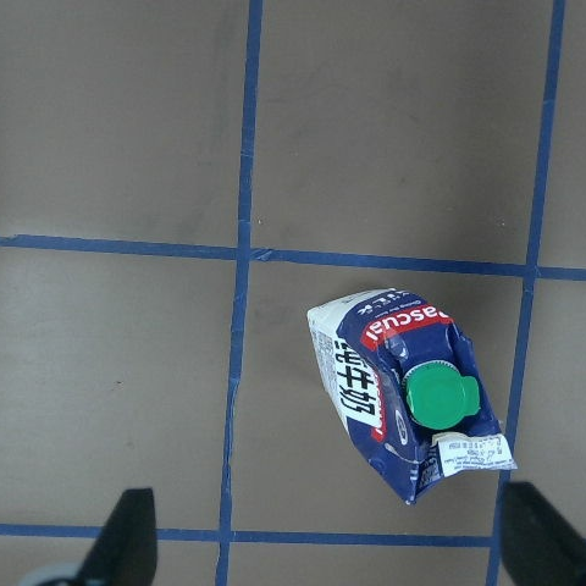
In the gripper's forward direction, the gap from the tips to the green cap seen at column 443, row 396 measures 11.1 centimeters.
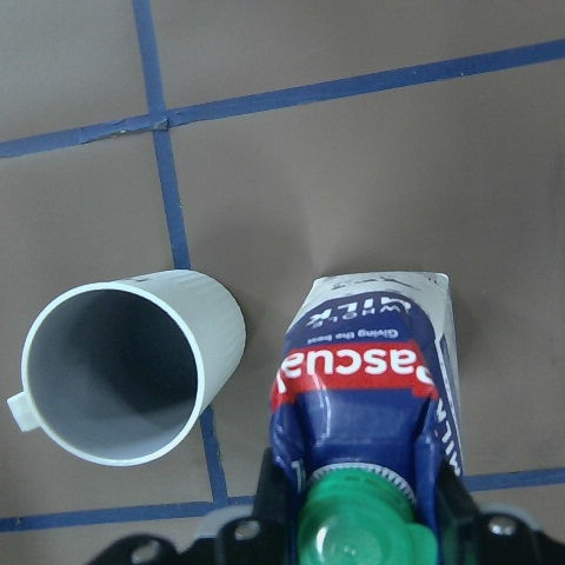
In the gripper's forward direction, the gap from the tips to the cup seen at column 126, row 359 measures 16.1 centimeters.
